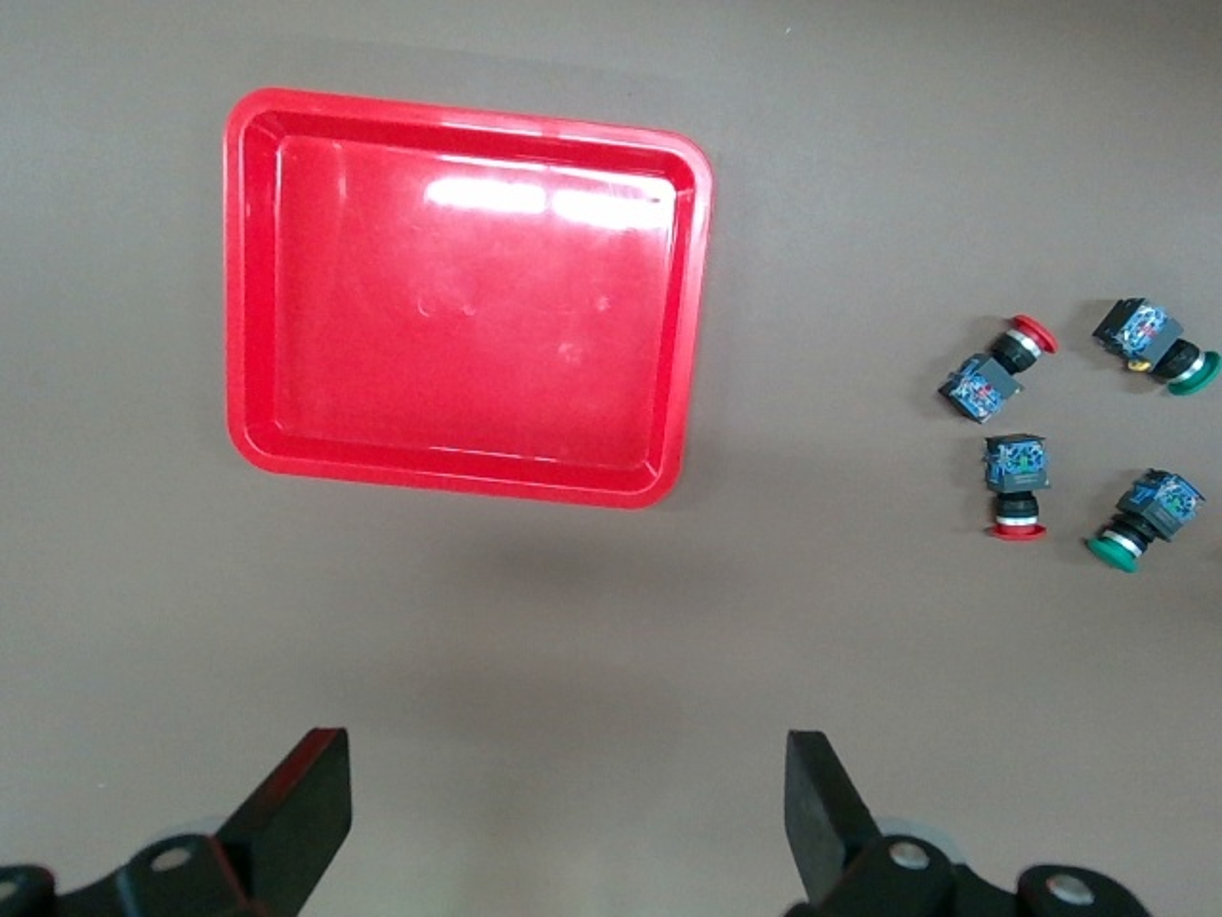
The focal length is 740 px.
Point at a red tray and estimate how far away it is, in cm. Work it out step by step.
Position in the image: (464, 287)
Opposite edges: (226, 275), (695, 324)
Size in pixels = sqrt((695 - 226)**2 + (324 - 275)**2) = 472 px
Physical size ~ 33.0 cm
Depth = focal length * physical size / size in pixels = 740 * 33.0 / 472 = 51.7 cm
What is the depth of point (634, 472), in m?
0.56
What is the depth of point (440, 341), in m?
0.55
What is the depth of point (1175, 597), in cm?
59.9
